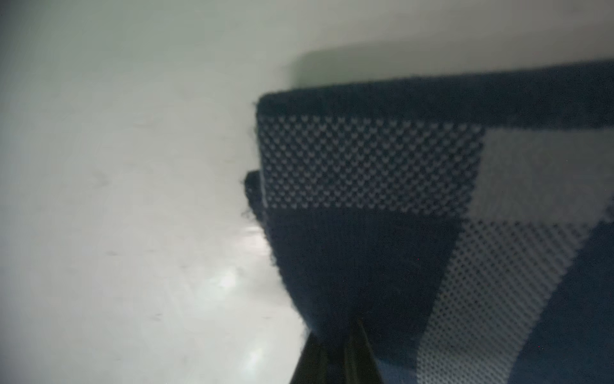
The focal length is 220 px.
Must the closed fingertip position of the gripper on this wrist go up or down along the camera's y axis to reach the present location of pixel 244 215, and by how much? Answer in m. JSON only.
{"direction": "up", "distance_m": 0.043}

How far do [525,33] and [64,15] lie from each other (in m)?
0.149

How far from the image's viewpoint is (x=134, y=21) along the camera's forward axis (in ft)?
0.240

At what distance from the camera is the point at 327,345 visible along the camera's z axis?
0.078 metres

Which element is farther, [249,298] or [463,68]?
[249,298]

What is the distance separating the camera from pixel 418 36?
0.216 feet

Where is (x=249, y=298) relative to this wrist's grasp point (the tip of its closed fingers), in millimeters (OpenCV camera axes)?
(-38, -2, 18)

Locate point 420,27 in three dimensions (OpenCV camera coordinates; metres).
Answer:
(0.032, -0.048, 0.065)

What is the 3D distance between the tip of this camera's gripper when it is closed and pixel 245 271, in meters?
0.043

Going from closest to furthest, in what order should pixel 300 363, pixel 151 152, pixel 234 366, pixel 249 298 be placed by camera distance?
pixel 300 363
pixel 151 152
pixel 249 298
pixel 234 366

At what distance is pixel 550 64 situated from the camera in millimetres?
66

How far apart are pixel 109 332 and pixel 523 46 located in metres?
0.236

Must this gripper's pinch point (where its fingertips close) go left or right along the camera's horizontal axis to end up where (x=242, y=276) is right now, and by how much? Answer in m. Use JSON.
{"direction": "left", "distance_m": 0.040}

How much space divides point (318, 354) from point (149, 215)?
9.3cm

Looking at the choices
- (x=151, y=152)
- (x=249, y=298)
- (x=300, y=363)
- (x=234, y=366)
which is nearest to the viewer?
(x=300, y=363)

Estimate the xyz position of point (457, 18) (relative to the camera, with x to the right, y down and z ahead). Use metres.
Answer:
(0.042, -0.049, 0.063)

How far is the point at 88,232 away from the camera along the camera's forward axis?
107 mm

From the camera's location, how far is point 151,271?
4.41 inches

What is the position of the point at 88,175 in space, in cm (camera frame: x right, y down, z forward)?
(-10.0, -0.9, 9.5)

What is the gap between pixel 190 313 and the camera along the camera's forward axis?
12.0 cm

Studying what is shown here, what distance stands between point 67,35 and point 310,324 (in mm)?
131

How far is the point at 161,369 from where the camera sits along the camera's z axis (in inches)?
5.54

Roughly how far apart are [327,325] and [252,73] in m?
0.088

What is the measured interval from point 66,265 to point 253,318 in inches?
4.12

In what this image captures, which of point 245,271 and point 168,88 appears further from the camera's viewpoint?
point 245,271

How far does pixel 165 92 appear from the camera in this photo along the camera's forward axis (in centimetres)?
8.0
